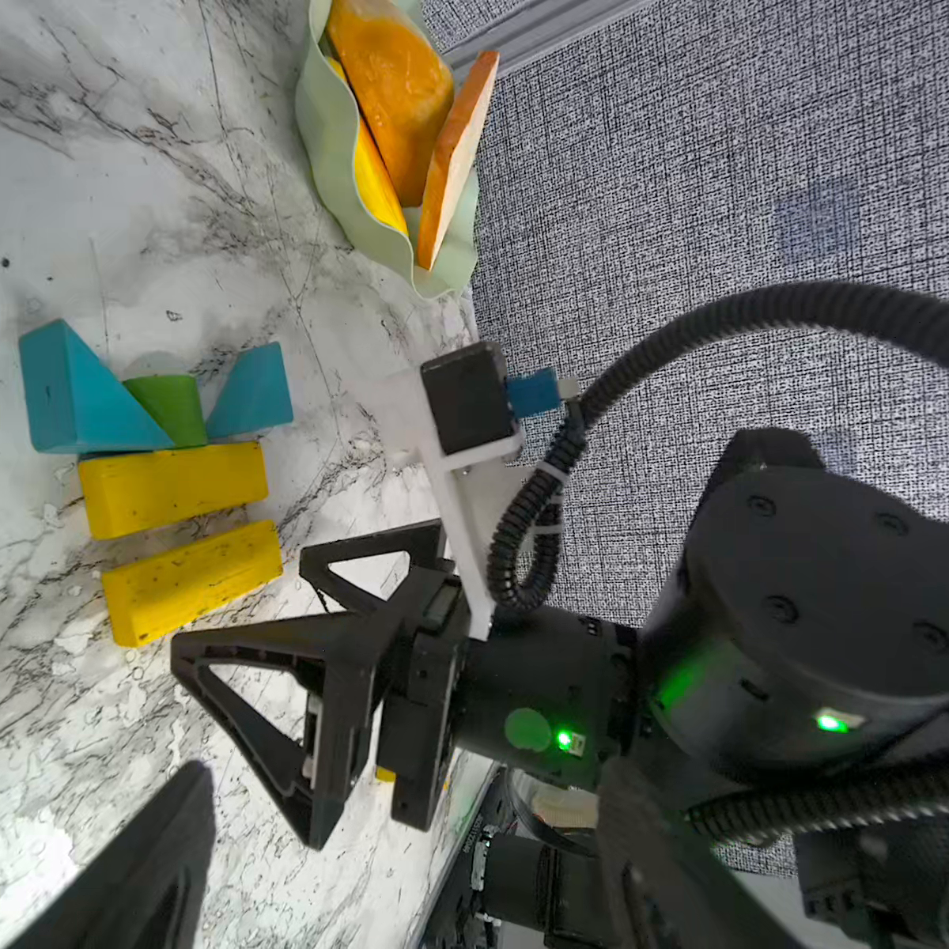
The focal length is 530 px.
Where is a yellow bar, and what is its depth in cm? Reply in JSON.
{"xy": [172, 587], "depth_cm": 22.1}
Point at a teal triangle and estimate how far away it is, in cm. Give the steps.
Location: (88, 413)
Edge pixels: (34, 447), (114, 376)
Span in the image = √((114 - 34)² + (447 - 376)²) = 107 px
Physical span ≈ 3.8 cm
Depth = focal length · physical span / span in the image = 530 · 3.8 / 107 = 18.8 cm
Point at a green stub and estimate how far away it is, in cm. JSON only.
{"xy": [167, 397], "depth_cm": 22.6}
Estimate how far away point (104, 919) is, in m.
0.067
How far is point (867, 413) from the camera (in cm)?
52.3
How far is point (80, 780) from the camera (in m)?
0.198
